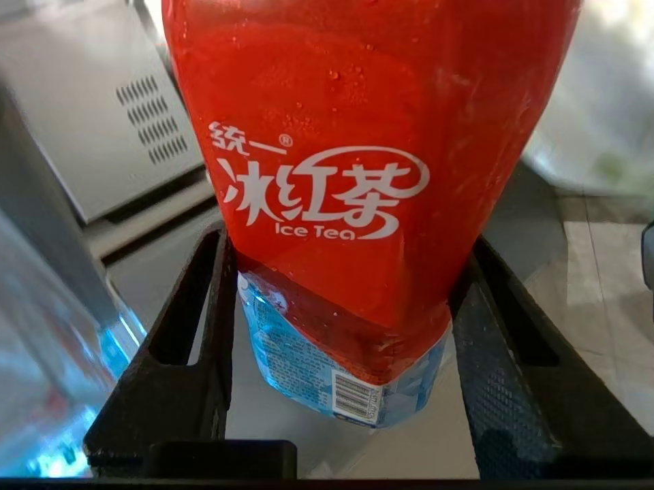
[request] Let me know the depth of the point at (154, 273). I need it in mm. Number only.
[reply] 764
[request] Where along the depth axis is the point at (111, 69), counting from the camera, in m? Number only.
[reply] 0.800
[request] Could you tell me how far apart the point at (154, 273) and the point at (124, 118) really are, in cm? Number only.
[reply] 30.5
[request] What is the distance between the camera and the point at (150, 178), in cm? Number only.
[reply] 86.2
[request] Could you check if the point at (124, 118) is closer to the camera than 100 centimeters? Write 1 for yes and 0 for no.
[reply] 1
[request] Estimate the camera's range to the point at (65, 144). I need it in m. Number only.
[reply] 0.771
